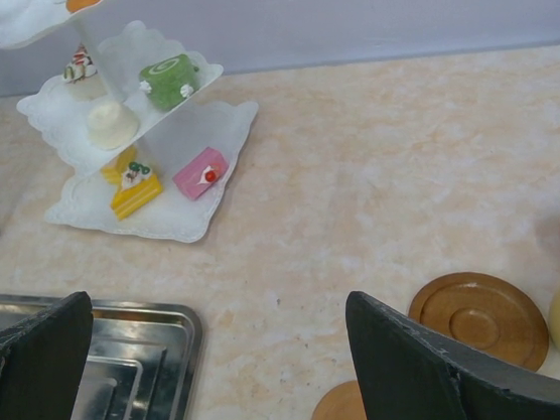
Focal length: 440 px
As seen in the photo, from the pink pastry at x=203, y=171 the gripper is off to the right.
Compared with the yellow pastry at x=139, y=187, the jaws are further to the right in the image.
